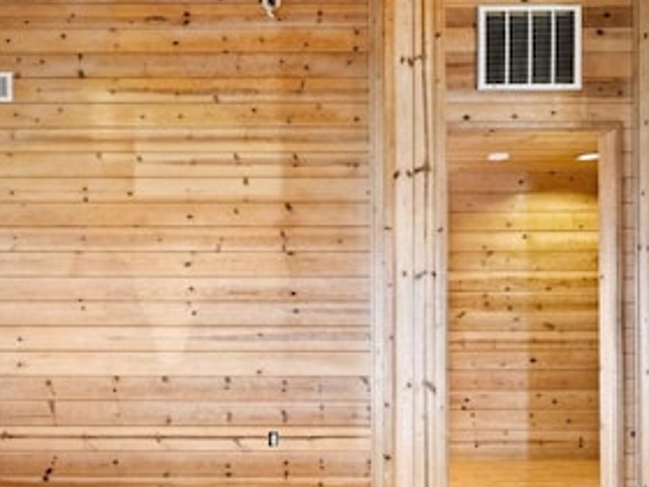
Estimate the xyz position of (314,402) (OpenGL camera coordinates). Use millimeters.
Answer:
(-69, -952, -4818)

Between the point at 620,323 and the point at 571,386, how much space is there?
5.23ft

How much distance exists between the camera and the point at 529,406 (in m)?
6.46

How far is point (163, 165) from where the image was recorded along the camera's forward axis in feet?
15.8

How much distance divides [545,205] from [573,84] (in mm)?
1654

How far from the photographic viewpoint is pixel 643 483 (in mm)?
4883

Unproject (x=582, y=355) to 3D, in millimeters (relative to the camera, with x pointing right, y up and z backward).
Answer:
(1954, -889, -6567)

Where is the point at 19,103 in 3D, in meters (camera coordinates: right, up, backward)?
(-1.82, 0.84, -4.73)

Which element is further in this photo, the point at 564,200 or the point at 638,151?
the point at 564,200

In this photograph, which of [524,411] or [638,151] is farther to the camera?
[524,411]

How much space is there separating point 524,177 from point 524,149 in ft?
2.75

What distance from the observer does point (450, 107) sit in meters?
5.13

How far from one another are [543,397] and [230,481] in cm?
286

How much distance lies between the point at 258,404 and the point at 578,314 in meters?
3.00

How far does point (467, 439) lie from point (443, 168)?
256 cm

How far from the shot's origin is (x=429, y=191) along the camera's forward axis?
4.68 m

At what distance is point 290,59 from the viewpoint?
5.00 metres

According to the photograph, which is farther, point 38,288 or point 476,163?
point 476,163

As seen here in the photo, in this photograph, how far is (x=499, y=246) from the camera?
6626 millimetres

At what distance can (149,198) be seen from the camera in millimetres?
4791

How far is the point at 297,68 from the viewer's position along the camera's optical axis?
5.00m
